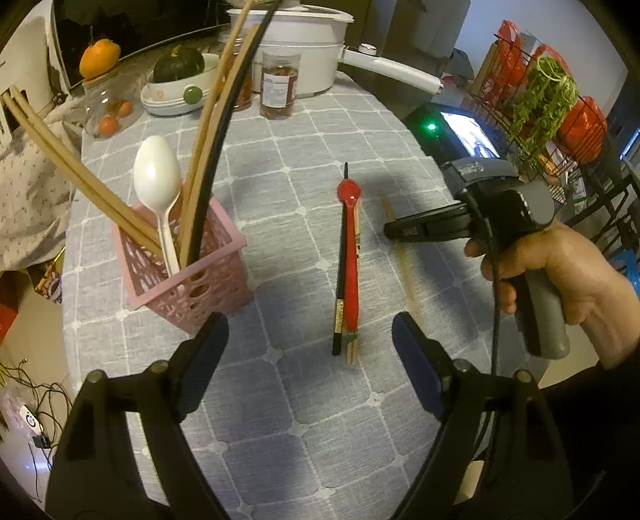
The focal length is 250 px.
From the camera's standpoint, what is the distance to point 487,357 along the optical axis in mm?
204

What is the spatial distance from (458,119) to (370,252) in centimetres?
16.2

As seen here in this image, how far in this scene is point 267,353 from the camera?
196 millimetres

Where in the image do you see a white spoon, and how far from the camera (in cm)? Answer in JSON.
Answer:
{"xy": [157, 179], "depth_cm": 13.0}

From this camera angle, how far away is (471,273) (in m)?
0.26

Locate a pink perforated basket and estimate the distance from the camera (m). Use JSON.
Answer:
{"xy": [187, 271], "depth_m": 0.121}

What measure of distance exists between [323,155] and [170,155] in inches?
9.17

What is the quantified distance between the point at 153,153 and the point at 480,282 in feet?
1.16

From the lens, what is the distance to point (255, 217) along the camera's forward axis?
263 millimetres

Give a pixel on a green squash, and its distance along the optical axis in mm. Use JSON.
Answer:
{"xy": [176, 76], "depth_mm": 292}

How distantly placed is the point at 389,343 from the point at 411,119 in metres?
0.19

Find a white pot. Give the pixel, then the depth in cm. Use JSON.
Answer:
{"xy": [296, 44], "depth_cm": 29.1}

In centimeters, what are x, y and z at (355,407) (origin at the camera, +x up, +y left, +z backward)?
(-13.4, -4.0, -17.8)

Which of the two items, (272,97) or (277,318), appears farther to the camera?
(272,97)

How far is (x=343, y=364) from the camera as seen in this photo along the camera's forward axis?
0.20 metres

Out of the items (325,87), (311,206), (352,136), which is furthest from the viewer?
(325,87)

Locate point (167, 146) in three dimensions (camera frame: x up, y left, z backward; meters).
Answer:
(0.072, 0.096, -0.136)

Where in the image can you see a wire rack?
(544, 92)

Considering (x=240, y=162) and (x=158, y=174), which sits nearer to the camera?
(x=158, y=174)

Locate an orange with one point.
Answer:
(99, 55)

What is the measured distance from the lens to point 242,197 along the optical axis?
0.899 feet

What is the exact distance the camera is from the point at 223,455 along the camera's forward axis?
14.3cm

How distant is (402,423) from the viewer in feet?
0.56
